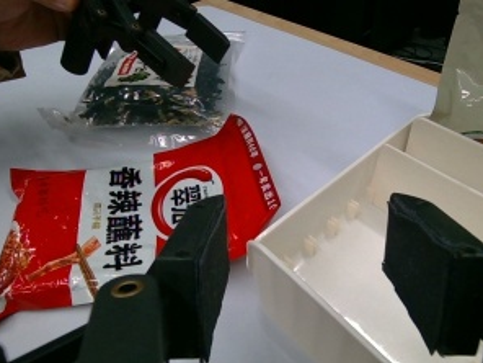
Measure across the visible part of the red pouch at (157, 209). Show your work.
Physical span: about 20.1 cm
Edges: (3, 247), (271, 182)
Span in the image = sqrt((271 - 3)^2 + (247 - 182)^2) = 276 px
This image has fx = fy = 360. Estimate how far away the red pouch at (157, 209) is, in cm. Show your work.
Distance = focal length * physical span / span in the image = 360 * 20.1 / 276 = 26.2 cm
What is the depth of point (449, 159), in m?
0.28
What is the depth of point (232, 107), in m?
0.40
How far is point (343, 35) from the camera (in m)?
1.62
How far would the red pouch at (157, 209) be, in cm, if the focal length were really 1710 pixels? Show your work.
Distance = focal length * physical span / span in the image = 1710 * 20.1 / 276 = 124.5 cm
